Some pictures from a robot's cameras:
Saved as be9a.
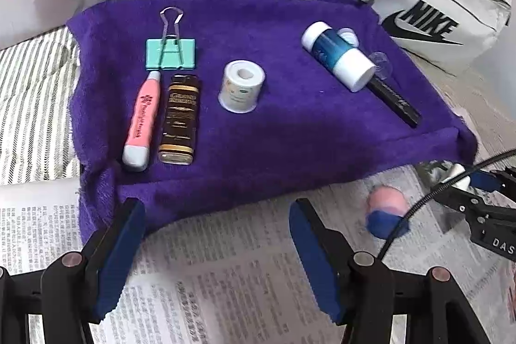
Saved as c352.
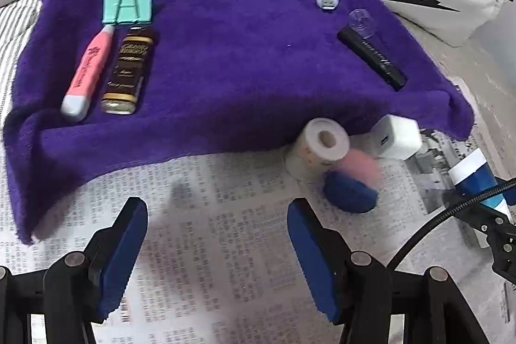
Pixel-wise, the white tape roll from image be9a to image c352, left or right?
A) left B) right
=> B
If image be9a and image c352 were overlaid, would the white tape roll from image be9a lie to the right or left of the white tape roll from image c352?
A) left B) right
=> A
